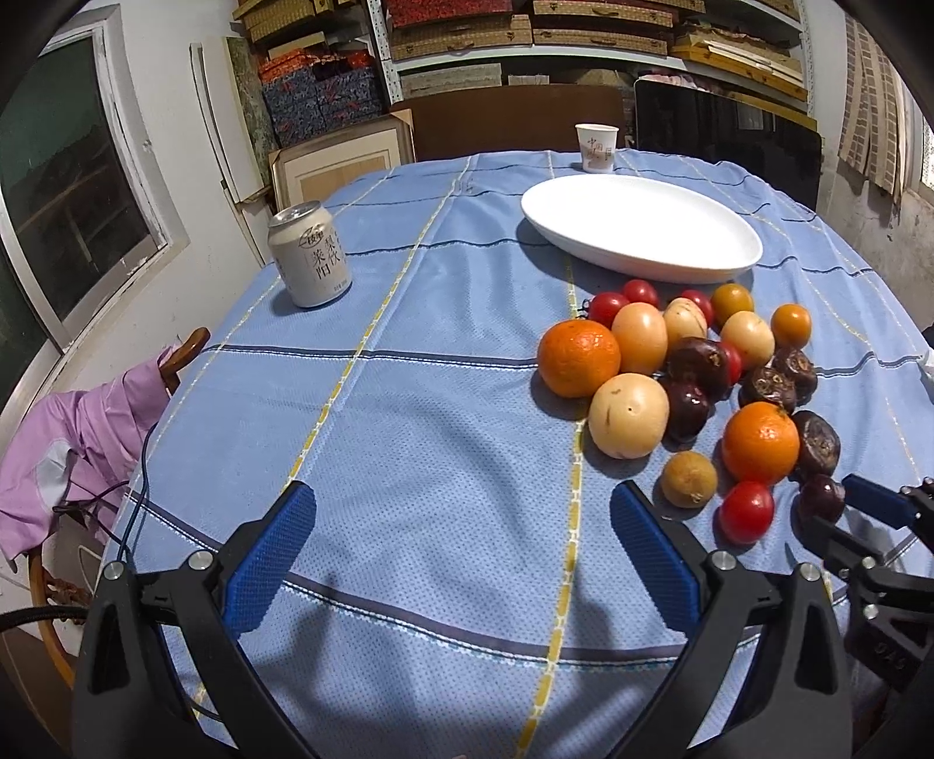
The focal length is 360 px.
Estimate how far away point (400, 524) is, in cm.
16.4
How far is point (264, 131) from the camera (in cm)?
114.6
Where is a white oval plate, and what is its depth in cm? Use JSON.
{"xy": [630, 225], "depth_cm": 33.6}
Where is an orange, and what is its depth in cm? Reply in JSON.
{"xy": [578, 354], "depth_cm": 17.7}
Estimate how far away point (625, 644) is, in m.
0.11
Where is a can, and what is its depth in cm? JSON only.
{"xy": [306, 249], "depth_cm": 27.0}
